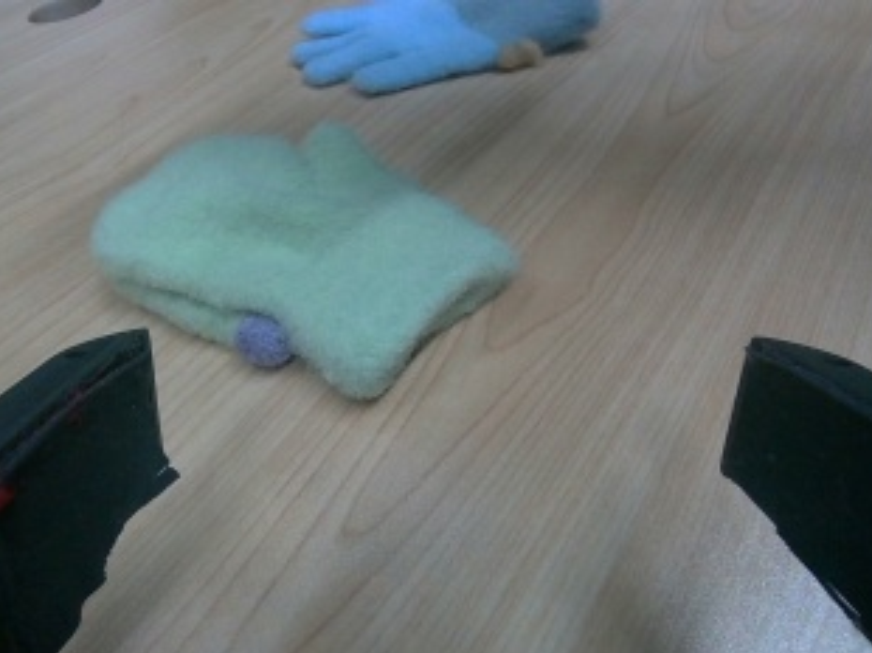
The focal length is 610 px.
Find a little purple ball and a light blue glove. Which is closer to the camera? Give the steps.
Little purple ball: at (263, 339), depth ≈ 15.5 cm
Light blue glove: at (428, 35), depth ≈ 26.8 cm
Depths: 15.5 < 26.8
Answer: little purple ball
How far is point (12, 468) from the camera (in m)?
0.061
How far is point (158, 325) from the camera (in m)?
0.179
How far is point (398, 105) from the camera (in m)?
0.249
